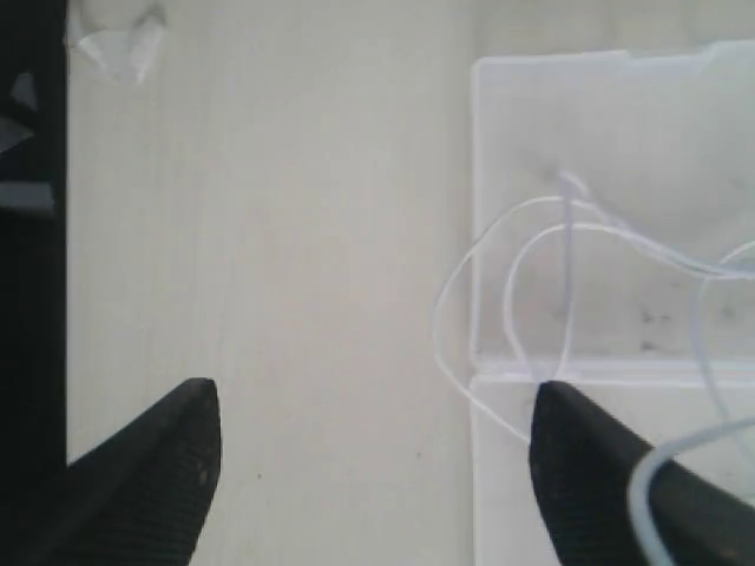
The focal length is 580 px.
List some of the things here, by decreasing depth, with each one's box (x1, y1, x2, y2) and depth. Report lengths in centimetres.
- white plastic scrap: [68, 0, 165, 85]; 22.1 cm
- white cable: [432, 171, 755, 442]; 18.3 cm
- clear plastic container: [471, 41, 755, 382]; 18.2 cm
- white cable: [690, 241, 755, 468]; 17.8 cm

